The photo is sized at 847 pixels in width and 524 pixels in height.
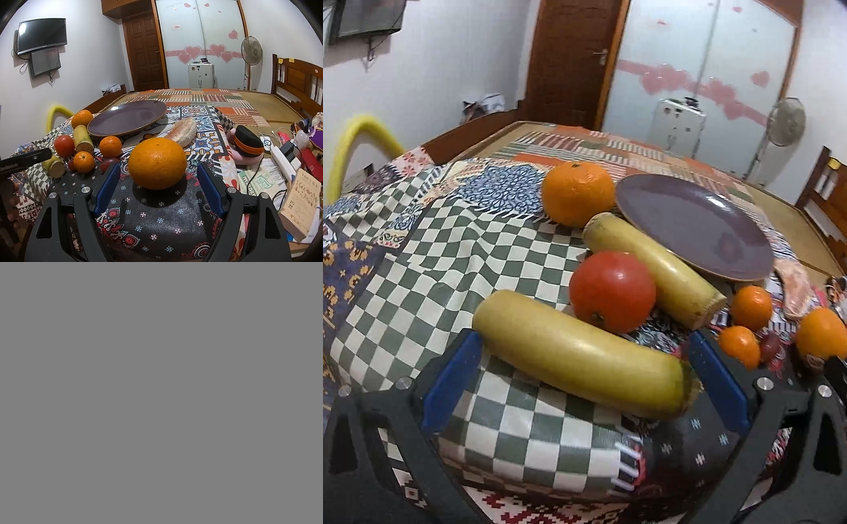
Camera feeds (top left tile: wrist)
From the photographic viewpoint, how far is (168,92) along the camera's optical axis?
3.941 ft

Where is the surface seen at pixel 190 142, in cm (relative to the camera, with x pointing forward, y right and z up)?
(19.8, 5.3, -1.4)

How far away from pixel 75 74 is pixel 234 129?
1.817 metres

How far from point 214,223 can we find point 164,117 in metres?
0.246

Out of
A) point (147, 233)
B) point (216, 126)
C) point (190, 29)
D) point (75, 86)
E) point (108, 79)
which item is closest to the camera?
point (147, 233)

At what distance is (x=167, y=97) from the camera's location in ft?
3.537

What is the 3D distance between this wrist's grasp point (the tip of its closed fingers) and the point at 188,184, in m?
0.041

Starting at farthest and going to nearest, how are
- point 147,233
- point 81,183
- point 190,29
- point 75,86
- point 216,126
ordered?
point 190,29 → point 75,86 → point 216,126 → point 81,183 → point 147,233

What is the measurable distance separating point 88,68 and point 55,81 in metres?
0.648

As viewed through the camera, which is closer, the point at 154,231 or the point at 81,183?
the point at 154,231

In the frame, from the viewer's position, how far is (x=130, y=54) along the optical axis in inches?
95.30

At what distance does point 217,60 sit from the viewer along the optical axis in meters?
1.621

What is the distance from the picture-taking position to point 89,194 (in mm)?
68

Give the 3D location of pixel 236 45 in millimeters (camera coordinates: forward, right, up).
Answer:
(1349, 1300, 1468)

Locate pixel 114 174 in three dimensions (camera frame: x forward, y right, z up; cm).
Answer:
(9.6, -3.6, -3.3)

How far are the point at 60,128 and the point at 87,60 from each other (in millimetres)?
1664

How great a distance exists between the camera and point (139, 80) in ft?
9.013

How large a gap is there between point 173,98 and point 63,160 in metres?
0.950

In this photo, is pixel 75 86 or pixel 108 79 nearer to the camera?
pixel 75 86

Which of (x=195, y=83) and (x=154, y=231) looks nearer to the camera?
(x=154, y=231)

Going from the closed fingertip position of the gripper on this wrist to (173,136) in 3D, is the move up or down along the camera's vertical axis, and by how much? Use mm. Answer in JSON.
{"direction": "up", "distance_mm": 32}

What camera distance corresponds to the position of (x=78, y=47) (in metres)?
1.199

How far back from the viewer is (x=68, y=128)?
358mm

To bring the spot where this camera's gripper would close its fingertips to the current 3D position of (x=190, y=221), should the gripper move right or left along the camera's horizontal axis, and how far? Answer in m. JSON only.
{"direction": "right", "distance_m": 0.030}

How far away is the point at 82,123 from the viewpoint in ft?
0.904

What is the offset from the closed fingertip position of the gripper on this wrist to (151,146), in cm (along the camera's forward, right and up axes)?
(-0.4, -0.8, 2.4)

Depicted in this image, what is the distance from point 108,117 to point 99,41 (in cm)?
224.3
